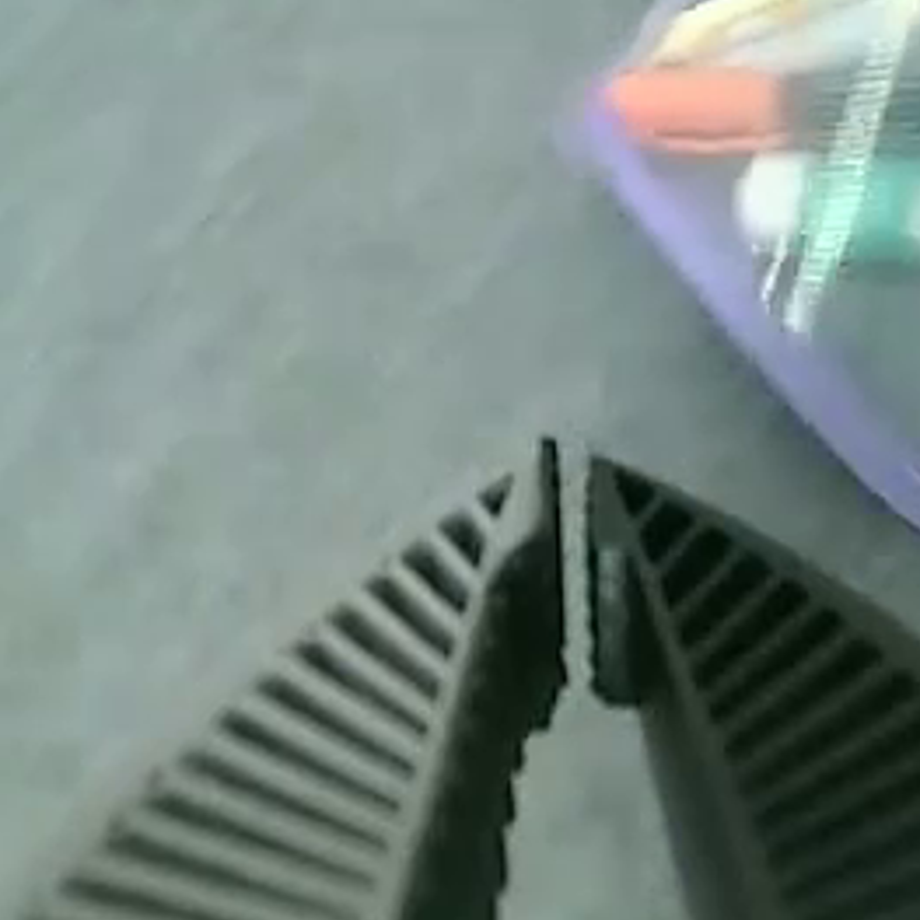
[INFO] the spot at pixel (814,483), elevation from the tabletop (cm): 0
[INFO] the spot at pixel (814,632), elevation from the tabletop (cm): 16
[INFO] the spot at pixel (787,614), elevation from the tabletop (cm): 16
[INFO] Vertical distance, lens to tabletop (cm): 27
